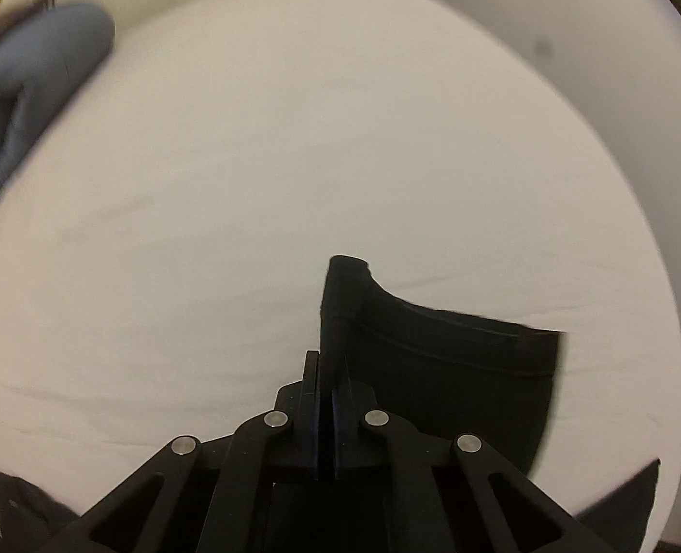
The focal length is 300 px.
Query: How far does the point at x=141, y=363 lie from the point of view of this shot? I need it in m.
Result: 0.206 m
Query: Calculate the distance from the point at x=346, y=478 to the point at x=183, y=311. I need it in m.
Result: 0.202 m
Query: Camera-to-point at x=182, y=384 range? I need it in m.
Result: 0.200 m
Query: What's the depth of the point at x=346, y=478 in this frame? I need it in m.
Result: 0.060 m
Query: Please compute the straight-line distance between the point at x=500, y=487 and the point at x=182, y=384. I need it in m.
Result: 0.224 m
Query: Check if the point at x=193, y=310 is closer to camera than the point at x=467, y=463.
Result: no
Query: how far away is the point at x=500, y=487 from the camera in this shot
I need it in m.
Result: 0.050 m
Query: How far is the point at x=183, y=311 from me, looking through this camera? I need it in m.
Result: 0.215 m
